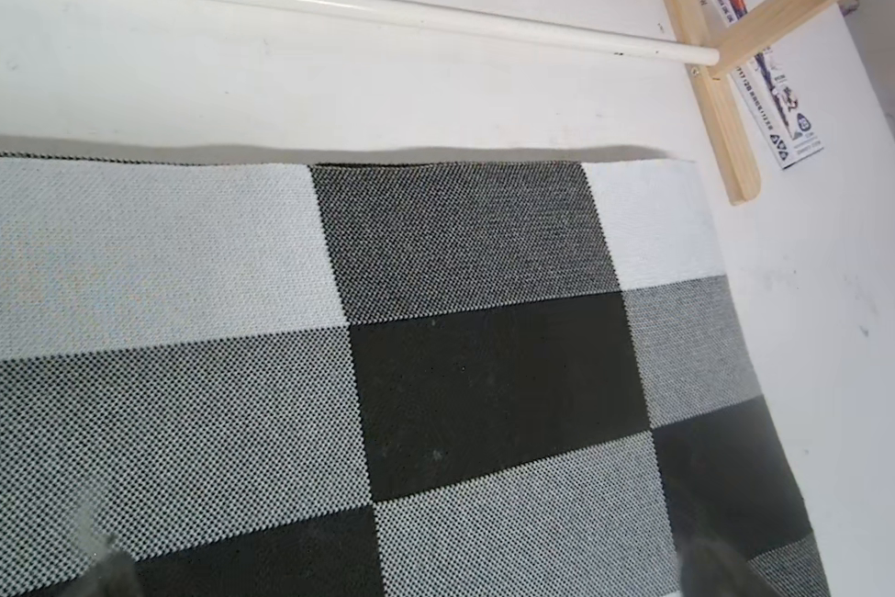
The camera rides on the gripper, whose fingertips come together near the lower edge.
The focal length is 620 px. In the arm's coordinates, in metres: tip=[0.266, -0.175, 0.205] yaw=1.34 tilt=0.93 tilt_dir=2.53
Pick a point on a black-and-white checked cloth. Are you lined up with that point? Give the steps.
Black-and-white checked cloth: at (390, 396)
Where the gripper would land if lowered straight down: (219, 521)
Error right in the picture: about 0.070 m
Error up in the picture: about 0.047 m
Picture right, in the arm's axes = (cos(yaw), sin(yaw)) = (cos(1.34), sin(1.34)) = (0.229, 0.973)
Picture up, in the arm's axes = (-sin(yaw), cos(yaw)) = (-0.973, 0.229)
Move = error right * picture right + error up * picture up = 0.070 * (0.229, 0.973) + 0.047 * (-0.973, 0.229) = (-0.030, 0.079) m
New position = tip + move = (0.266, -0.175) + (-0.030, 0.079) = (0.236, -0.096) m
Distance to move = sqrt((-0.030)^2 + 0.079^2) = 0.085 m
Lined up (within 0.02 m)? 0.085 >= 0.02, so no
